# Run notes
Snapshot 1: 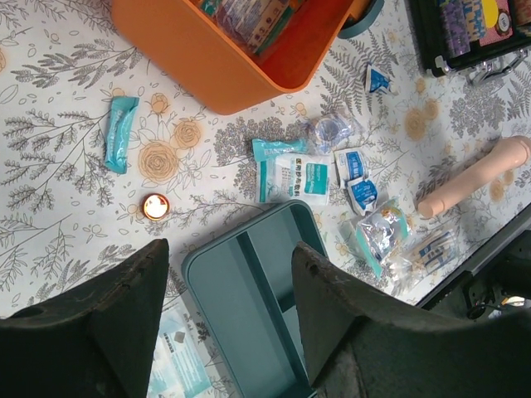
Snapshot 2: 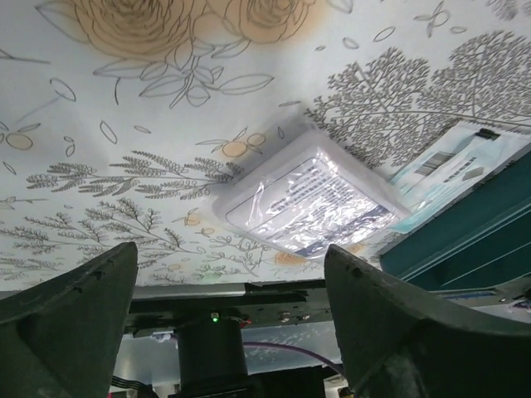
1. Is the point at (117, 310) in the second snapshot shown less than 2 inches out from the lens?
No
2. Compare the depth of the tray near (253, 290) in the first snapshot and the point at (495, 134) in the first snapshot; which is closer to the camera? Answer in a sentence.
Between the point at (495, 134) in the first snapshot and the tray near (253, 290) in the first snapshot, the nearer to the camera turns out to be the tray near (253, 290) in the first snapshot.
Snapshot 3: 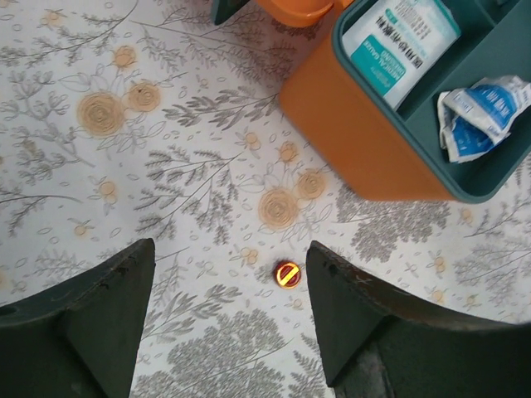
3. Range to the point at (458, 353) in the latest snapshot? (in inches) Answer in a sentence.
In camera coordinates, the point at (458, 353) in the latest snapshot has a depth of 2.0 inches.
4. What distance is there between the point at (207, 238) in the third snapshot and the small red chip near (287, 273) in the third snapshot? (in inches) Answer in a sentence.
Going straight from the point at (207, 238) in the third snapshot to the small red chip near (287, 273) in the third snapshot covers 3.2 inches.
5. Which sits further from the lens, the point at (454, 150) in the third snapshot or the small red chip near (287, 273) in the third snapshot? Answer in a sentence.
Of the small red chip near (287, 273) in the third snapshot and the point at (454, 150) in the third snapshot, the camera is farther from the small red chip near (287, 273) in the third snapshot.
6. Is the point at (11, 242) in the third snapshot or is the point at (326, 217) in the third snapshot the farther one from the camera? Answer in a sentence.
Out of the point at (11, 242) in the third snapshot and the point at (326, 217) in the third snapshot, the one further from the camera is the point at (326, 217) in the third snapshot.
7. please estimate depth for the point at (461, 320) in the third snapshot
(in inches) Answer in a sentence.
The point at (461, 320) in the third snapshot sits 2.9 inches from the camera.
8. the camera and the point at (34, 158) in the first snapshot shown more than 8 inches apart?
Yes
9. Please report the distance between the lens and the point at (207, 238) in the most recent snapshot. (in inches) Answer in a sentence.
The point at (207, 238) in the most recent snapshot has a depth from the camera of 12.8 inches.
